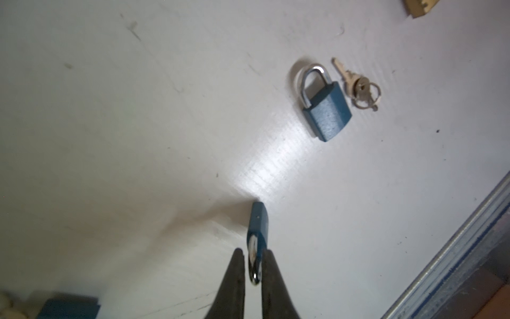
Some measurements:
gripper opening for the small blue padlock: 1.1 cm.
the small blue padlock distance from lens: 10.4 cm.
